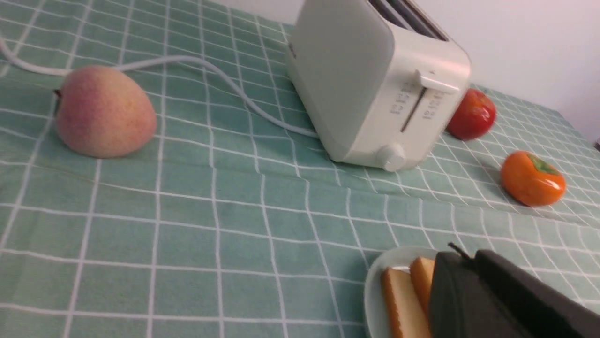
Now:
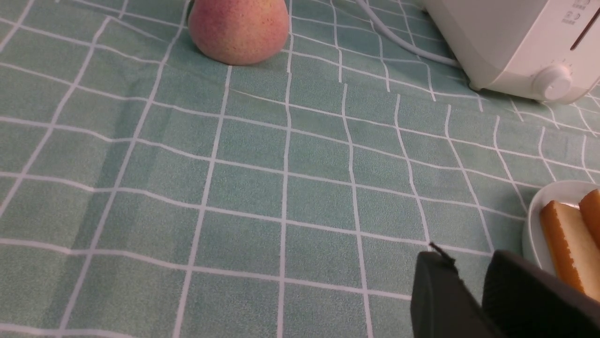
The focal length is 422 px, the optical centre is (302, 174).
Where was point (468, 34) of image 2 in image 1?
[325, 115]
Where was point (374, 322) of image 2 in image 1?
out of view
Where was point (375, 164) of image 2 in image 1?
[241, 244]
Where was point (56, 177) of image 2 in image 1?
out of view
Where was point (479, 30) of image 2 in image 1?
[332, 113]
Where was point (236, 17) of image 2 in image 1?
[103, 121]
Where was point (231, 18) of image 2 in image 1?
[98, 122]
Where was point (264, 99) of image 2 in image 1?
[134, 191]
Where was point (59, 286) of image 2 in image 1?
out of view
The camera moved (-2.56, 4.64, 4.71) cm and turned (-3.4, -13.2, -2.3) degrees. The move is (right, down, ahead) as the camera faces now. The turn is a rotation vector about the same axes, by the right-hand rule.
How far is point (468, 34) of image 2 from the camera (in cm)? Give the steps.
Same point in image 1: (325, 115)
Lens distortion: small
Without the rotation = (325, 115) rotated by (3.4, 13.2, 2.3) degrees = (429, 89)
Disparity in y = 89 - 34 = 55 px
Pixels from centre = 89 - 174 = -85 px
Depth = (focal length * move down - pixels from centre * move ahead) / disparity = (422 * 4.64 - (-85) * 4.71) / 55 = (1958.08 - (-400.35)) / 55 = 2358.43 / 55 = 42.9 cm
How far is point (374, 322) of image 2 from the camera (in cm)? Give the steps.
Same point in image 1: out of view, so can't triangulate
Estimated depth ≈ 22.7 cm
